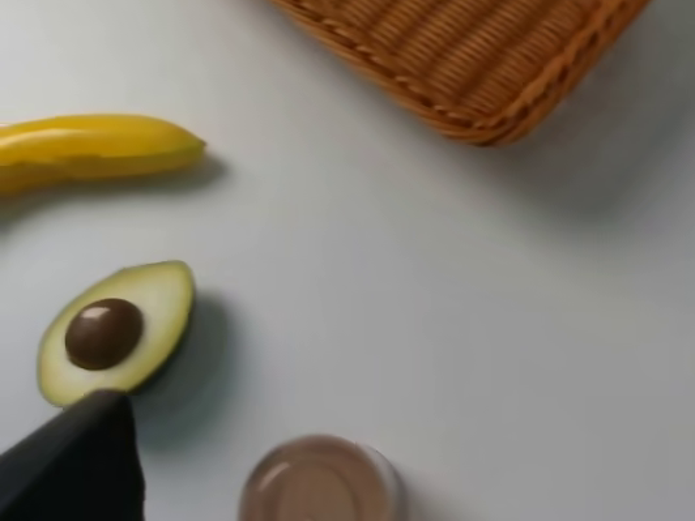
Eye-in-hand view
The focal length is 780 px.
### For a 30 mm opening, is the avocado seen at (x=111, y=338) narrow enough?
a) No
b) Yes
a

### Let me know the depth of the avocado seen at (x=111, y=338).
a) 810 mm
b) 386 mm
b

